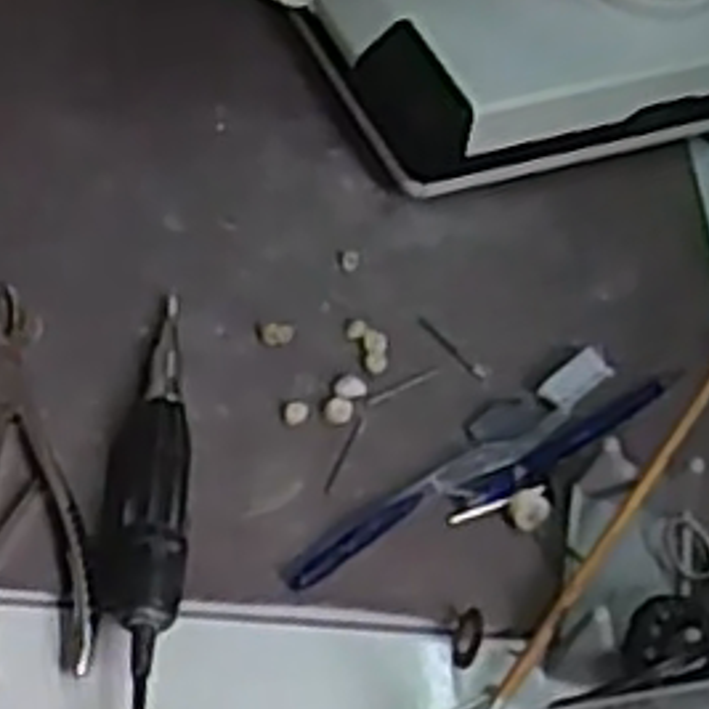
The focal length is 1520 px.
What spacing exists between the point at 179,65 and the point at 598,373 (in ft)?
0.917

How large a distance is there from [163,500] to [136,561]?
2.8 cm

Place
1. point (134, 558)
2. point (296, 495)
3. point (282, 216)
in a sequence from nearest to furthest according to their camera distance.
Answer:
point (134, 558), point (296, 495), point (282, 216)

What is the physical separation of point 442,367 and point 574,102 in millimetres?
152

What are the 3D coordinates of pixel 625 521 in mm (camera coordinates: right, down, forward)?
(111, 69, 646)

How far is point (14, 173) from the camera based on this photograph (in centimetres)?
75.3

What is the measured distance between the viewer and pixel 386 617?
0.619 m

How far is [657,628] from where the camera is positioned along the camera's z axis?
0.587 metres

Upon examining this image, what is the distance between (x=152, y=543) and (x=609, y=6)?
1.246 ft

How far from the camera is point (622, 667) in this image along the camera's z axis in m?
0.581

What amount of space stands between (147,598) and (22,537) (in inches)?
2.69

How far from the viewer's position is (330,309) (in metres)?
0.718

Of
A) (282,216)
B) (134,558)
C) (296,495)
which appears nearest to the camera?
(134,558)

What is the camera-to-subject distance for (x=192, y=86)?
802mm

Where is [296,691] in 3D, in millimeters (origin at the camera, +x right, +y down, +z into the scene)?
(-23, 131, 592)

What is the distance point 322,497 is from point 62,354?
0.443 feet

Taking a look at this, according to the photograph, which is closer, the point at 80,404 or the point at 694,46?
the point at 80,404

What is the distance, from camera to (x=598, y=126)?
769mm

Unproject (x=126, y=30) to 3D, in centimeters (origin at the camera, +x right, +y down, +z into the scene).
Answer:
(-12.3, -17.5, 81.3)

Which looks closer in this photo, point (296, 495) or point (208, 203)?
point (296, 495)

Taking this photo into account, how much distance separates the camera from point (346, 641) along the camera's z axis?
61.0 cm

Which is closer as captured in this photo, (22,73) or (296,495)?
(296,495)

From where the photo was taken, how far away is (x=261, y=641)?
605mm
